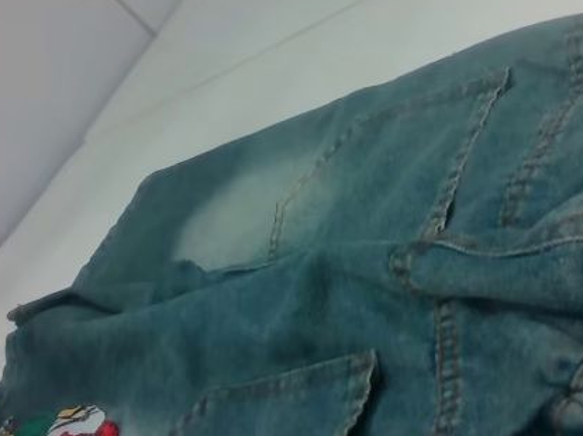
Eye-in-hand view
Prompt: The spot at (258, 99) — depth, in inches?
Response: 25.5 inches

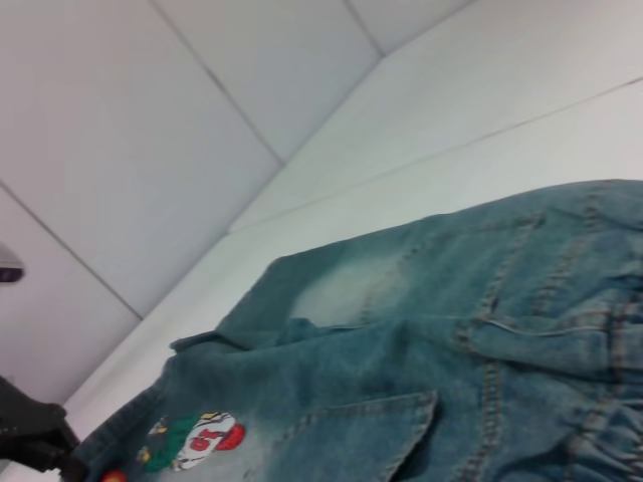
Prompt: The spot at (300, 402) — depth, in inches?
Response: 17.0 inches

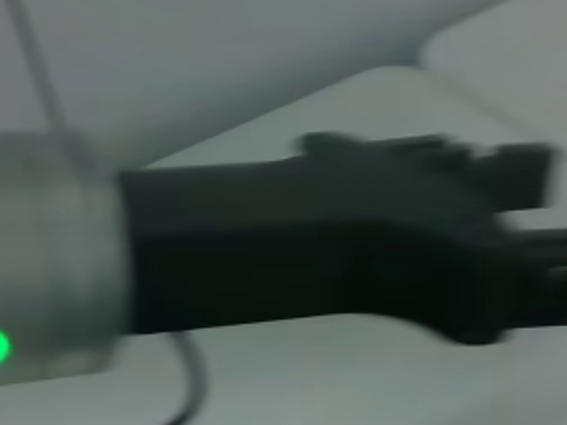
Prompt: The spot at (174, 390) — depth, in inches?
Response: 20.1 inches

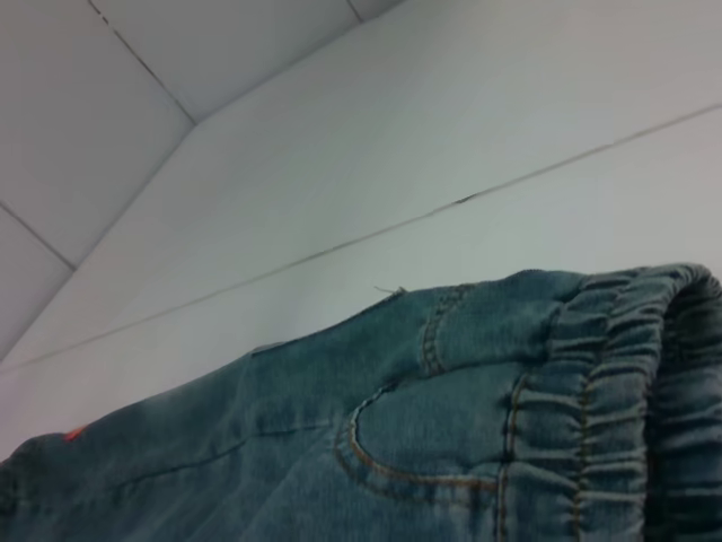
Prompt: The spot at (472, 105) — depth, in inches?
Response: 22.0 inches

